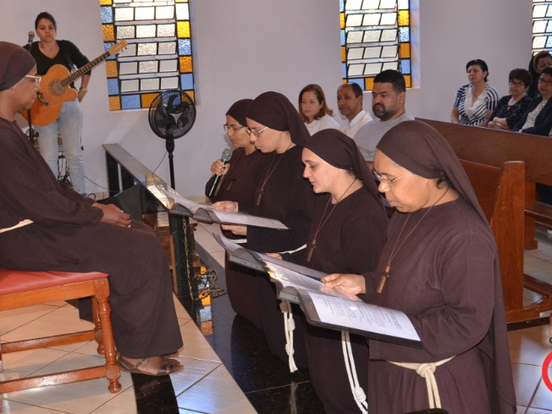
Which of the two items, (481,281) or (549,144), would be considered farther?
(549,144)

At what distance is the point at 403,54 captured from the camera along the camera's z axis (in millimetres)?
10014

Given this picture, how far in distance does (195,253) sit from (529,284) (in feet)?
7.72

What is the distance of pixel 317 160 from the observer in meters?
2.90

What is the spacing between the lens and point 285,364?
384cm

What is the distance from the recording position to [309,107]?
6709 millimetres

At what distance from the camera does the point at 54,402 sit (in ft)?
11.6

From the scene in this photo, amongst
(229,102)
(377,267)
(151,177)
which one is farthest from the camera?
(229,102)

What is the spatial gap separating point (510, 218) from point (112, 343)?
7.82 ft

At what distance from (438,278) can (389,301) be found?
20 cm

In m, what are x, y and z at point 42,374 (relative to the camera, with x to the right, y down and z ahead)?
(-1.27, 0.91, 3.83)

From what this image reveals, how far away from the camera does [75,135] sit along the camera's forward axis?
7931 mm

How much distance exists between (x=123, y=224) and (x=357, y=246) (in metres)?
1.42

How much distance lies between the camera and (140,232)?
3574 mm

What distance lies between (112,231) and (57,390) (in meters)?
0.91

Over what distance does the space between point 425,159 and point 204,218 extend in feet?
5.03

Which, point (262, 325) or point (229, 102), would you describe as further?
point (229, 102)

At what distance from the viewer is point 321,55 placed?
9.48 m

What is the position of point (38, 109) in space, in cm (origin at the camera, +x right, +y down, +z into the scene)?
(-256, -105, 750)

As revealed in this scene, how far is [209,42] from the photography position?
9.00m

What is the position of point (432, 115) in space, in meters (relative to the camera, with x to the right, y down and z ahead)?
(2.23, -1.31, 10.09)

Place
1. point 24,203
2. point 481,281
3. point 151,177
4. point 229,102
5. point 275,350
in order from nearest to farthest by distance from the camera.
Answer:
point 481,281, point 24,203, point 275,350, point 151,177, point 229,102

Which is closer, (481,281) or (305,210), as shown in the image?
(481,281)
